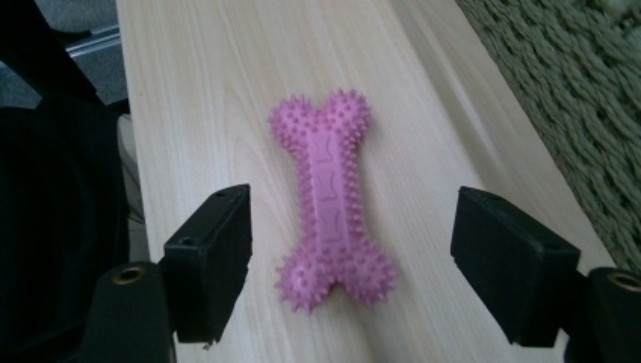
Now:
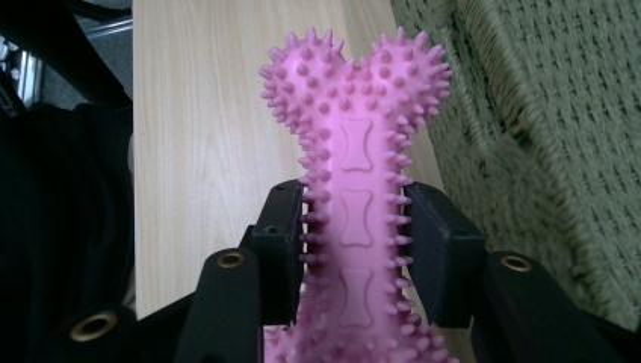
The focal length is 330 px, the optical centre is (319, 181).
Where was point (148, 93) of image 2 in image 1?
[142, 48]
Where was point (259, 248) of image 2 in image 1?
on the gripper
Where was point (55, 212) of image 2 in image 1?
[31, 209]
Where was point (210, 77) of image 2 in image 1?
[216, 23]
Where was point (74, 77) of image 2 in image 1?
[37, 77]
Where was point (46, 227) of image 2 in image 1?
[20, 228]
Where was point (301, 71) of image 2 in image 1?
moved
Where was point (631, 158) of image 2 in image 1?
out of view
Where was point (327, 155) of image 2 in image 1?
moved
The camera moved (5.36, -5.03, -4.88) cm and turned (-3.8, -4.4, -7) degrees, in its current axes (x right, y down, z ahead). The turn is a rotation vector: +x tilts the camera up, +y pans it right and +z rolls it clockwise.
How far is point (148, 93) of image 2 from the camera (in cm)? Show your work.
Match in image 1: (142, 48)
Lens distortion: small
Without the rotation = (142, 48) rotated by (3.8, 4.4, 7) degrees = (187, 8)
Parallax in y = 8 - 93 = -85 px
Pixels from centre = 8 - 181 = -173 px
Depth = (focal length × move down - pixels from centre × move ahead) / parallax = (330 × (-5.03) - (-173) × (-4.88)) / (-85) = (-1659.9 - 844.24) / (-85) = -2504.14 / (-85) = 29.5 cm
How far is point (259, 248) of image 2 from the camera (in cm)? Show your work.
Match in image 1: it moves with the camera, so can't triangulate
Depth by eye ≈ 6.8 cm
